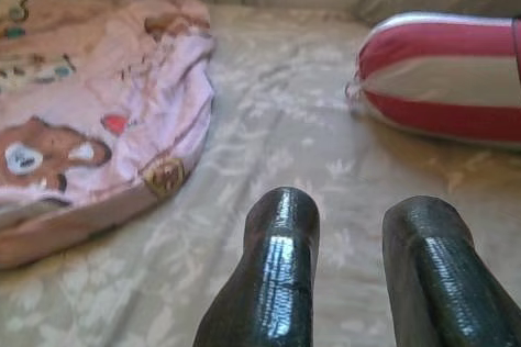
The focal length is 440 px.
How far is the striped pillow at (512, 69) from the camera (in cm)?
69.3
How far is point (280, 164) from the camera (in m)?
0.698
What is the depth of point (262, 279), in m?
0.067
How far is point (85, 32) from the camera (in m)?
0.995
